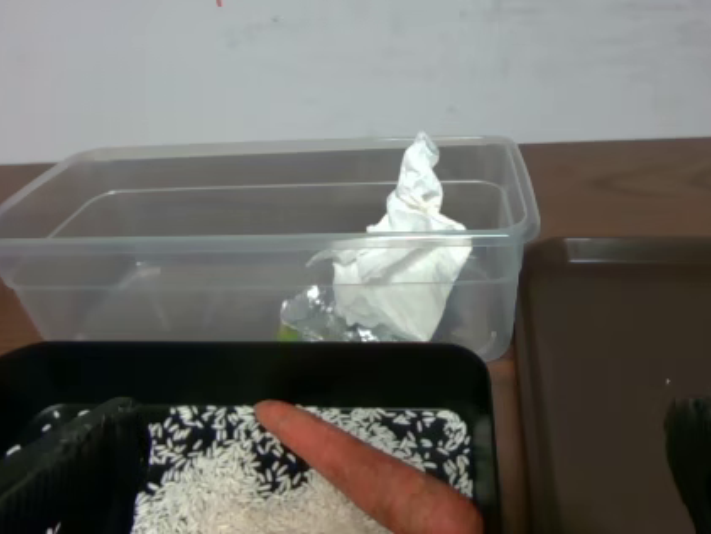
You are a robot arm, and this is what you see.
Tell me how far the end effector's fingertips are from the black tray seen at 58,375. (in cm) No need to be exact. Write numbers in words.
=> Thirty centimetres.
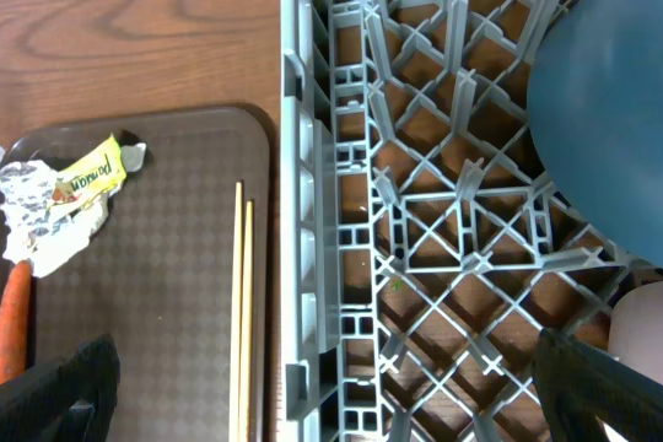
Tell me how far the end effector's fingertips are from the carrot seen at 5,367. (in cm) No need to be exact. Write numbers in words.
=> Forty-one centimetres.
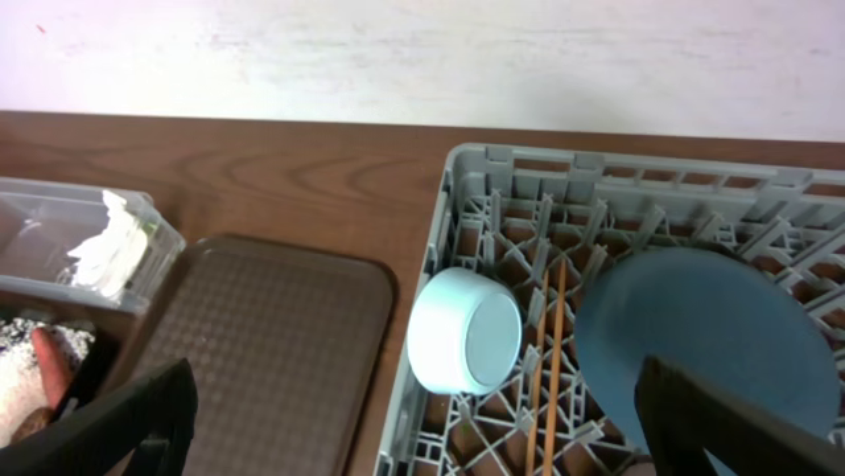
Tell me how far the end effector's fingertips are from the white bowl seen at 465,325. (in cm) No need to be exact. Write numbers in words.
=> Twenty-six centimetres.
